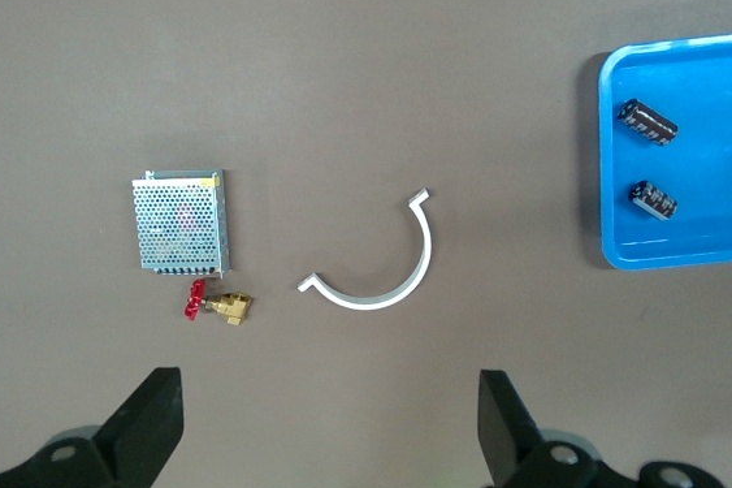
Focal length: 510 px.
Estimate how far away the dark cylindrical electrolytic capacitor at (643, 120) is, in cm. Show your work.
Physical span ≈ 6.6 cm
Edge pixels: (623, 107), (672, 138)
Span in the image = √((672 − 623)² + (138 − 107)²) = 58 px
Depth = focal length × physical span / span in the image = 510 × 6.6 / 58 = 58.0 cm
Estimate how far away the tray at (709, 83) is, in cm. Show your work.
Physical span ≈ 26.1 cm
Edge pixels: (685, 39), (689, 263)
Span in the image = √((689 − 685)² + (263 − 39)²) = 224 px
Depth = focal length × physical span / span in the image = 510 × 26.1 / 224 = 59.4 cm
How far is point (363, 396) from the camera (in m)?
0.677
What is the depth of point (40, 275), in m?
0.655
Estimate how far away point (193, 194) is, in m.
0.594
